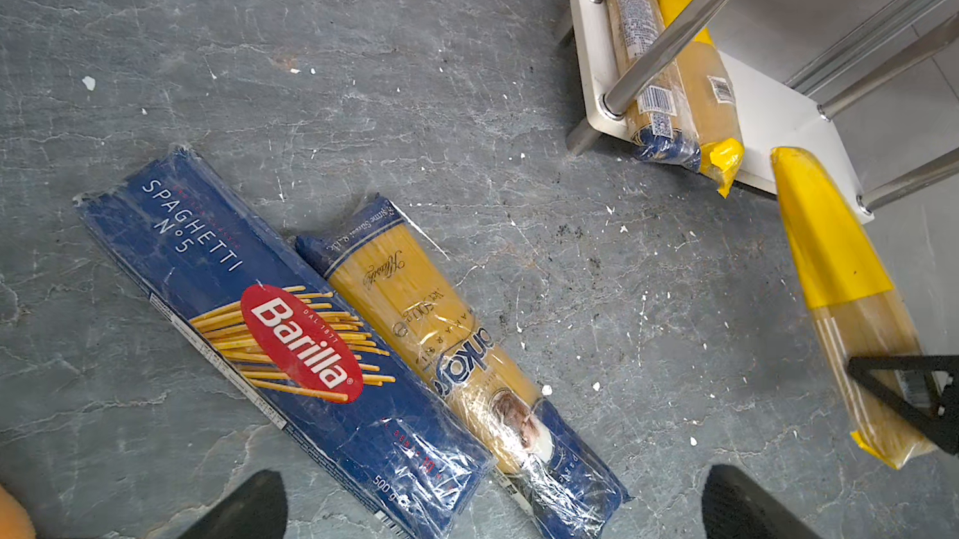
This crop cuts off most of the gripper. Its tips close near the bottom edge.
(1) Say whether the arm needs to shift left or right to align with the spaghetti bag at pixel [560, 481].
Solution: Right, as far as I can tell.
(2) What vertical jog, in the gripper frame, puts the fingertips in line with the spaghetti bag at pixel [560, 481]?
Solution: Move the gripper 17.0cm down.
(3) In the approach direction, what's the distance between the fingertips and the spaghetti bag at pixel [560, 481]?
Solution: 13.1cm more.
